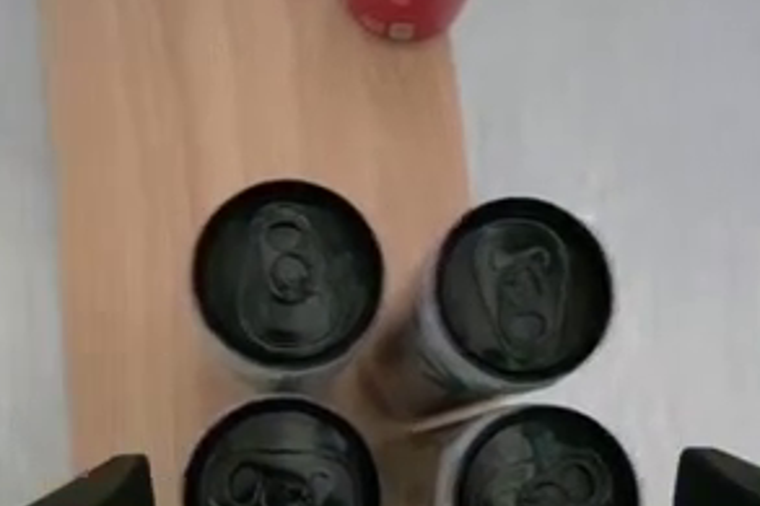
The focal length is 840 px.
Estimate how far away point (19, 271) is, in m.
0.43
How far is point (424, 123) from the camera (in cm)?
41.2
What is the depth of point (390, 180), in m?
0.41
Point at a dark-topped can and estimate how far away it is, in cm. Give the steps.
Position in the image: (501, 328)
Endpoints: (420, 276), (569, 370)
Size in pixels = √((569 - 420)² + (370 - 276)²) = 176 px
Physical size ≈ 5.0 cm
Distance from the camera = focal length × physical size / size in pixels = 840 × 5.0 / 176 = 23.9 cm
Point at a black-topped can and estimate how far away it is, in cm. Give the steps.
Position in the image: (281, 496)
Endpoints: (185, 498), (380, 498)
Size in pixels = 380 - 185 = 195 px
Physical size ≈ 5.2 cm
Distance from the camera = focal length × physical size / size in pixels = 840 × 5.2 / 195 = 22.4 cm
